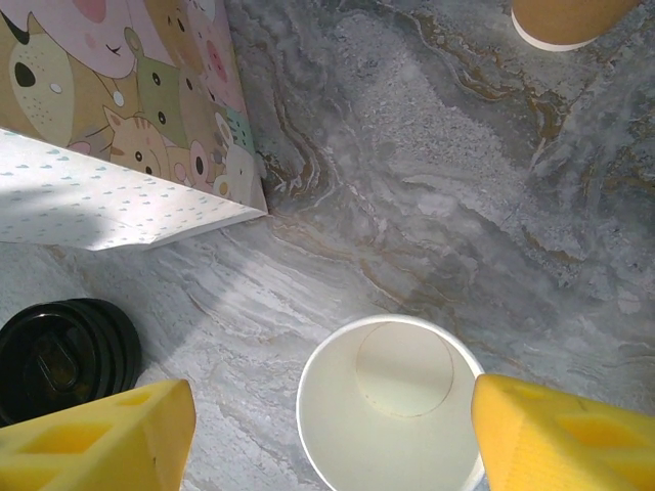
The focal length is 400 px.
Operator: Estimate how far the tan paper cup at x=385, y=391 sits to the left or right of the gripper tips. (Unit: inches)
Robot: 1.5in to the right, approximately.
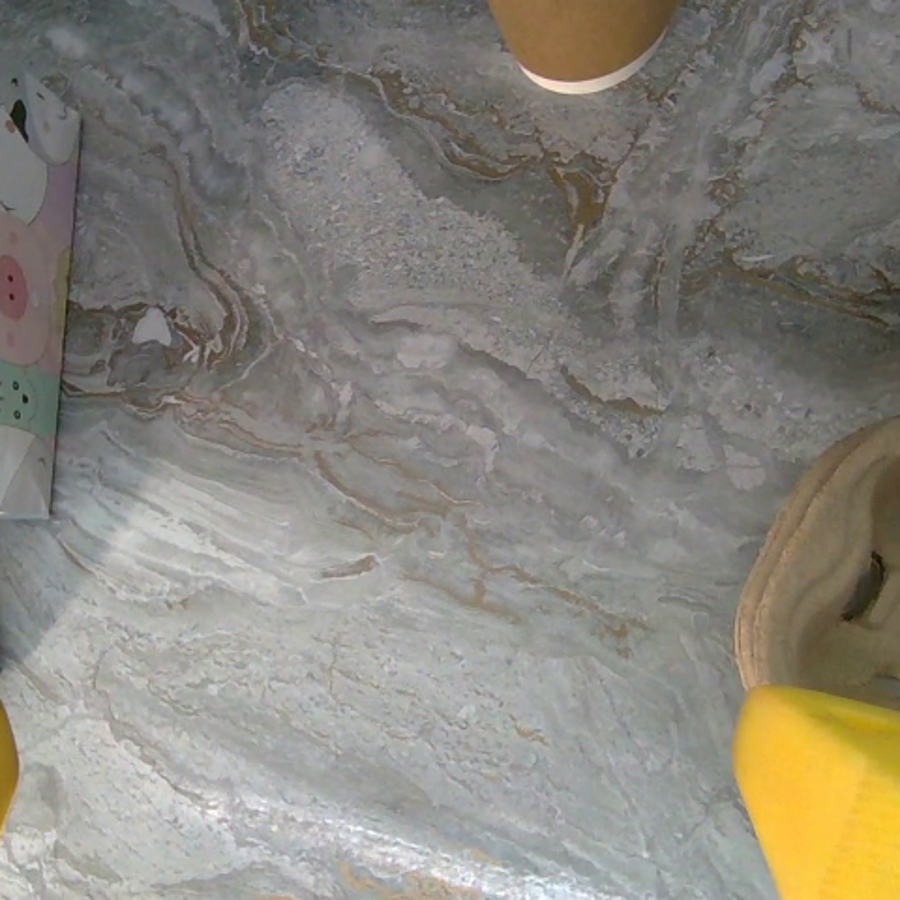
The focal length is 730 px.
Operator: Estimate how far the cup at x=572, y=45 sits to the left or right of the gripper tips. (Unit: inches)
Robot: 2.9in to the right, approximately.
